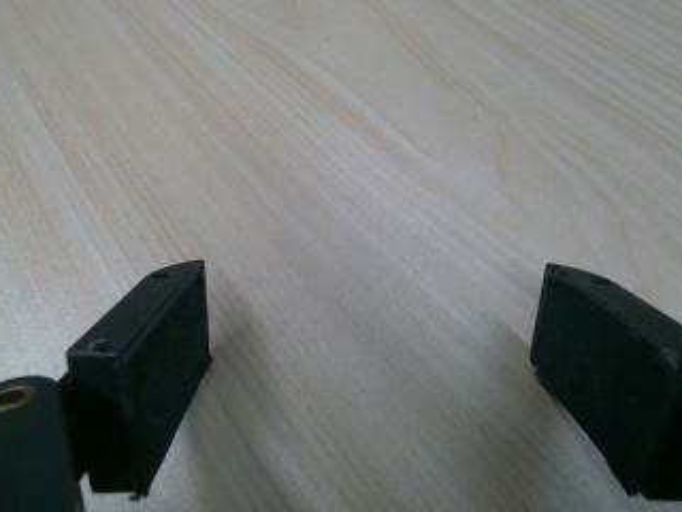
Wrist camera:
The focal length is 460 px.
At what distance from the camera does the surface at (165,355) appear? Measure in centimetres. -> Approximately 7 centimeters.
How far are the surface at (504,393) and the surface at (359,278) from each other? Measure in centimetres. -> Approximately 4 centimeters.
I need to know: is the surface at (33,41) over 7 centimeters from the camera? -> Yes.
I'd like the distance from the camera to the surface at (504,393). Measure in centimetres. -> Approximately 10 centimeters.
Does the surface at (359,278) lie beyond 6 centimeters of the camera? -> Yes.
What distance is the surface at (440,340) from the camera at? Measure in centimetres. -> Approximately 11 centimeters.
